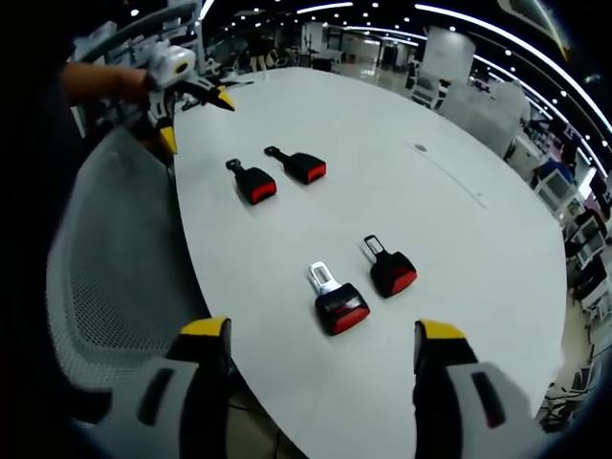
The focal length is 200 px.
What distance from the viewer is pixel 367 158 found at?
1.361 ft

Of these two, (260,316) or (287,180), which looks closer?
(260,316)

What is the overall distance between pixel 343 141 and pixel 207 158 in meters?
0.329

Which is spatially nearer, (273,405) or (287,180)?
(273,405)

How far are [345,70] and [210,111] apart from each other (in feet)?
15.686

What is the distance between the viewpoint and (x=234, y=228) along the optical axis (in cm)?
28.8

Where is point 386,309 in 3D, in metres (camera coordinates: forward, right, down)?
(0.226, 0.092, 0.091)

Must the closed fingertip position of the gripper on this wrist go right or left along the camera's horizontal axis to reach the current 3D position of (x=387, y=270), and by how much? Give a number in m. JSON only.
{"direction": "right", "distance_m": 0.088}

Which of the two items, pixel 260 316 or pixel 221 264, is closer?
pixel 260 316

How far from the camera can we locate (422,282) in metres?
0.247

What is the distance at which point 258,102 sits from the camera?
0.646 meters

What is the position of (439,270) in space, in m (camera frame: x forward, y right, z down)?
(0.259, 0.191, 0.052)

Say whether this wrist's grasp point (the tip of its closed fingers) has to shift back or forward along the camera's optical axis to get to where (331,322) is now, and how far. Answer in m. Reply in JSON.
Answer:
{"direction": "forward", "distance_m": 0.070}

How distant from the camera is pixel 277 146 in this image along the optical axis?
428mm

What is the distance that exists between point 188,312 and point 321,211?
24.2cm

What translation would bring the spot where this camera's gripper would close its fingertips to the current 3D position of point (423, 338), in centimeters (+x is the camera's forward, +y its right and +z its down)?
(-5.1, 4.7, -1.4)

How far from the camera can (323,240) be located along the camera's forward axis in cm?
28.2

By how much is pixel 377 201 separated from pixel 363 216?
0.048 metres

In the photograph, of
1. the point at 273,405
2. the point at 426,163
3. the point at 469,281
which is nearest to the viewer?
the point at 273,405

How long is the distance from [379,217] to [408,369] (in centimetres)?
22.8

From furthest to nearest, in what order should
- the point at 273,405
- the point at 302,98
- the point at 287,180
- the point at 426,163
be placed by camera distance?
1. the point at 302,98
2. the point at 426,163
3. the point at 287,180
4. the point at 273,405

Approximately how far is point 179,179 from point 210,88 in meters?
0.204

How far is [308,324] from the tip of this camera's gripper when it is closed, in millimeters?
97

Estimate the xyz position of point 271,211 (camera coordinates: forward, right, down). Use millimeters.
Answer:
(309, -64, -37)

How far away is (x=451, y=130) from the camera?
65.2 centimetres

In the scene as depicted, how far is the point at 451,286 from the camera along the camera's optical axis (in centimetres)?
24.3

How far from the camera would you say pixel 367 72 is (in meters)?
3.399
